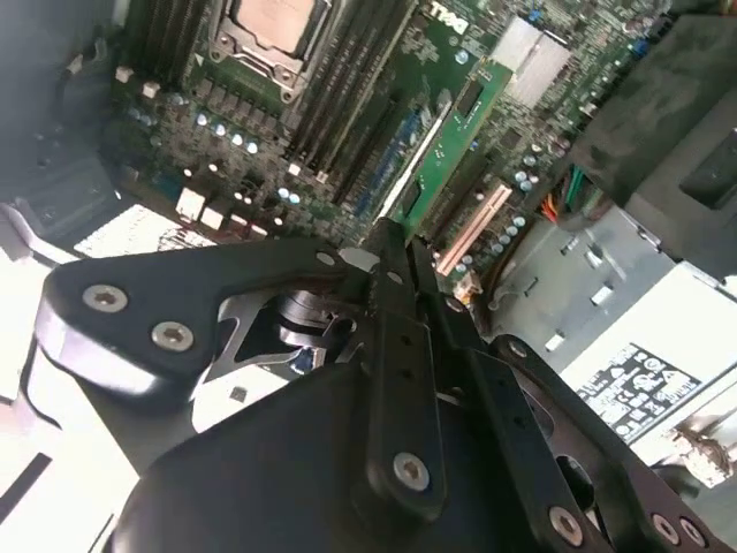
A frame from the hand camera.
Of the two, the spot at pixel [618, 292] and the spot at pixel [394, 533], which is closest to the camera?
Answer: the spot at pixel [394, 533]
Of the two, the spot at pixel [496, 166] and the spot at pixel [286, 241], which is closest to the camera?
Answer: the spot at pixel [286, 241]
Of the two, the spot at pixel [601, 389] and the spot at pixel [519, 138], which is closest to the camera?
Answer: the spot at pixel [601, 389]
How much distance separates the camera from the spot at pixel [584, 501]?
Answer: 96 millimeters
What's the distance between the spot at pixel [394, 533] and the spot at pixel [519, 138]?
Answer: 315 millimeters
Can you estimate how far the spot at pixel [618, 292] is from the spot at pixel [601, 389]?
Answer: 55 millimeters
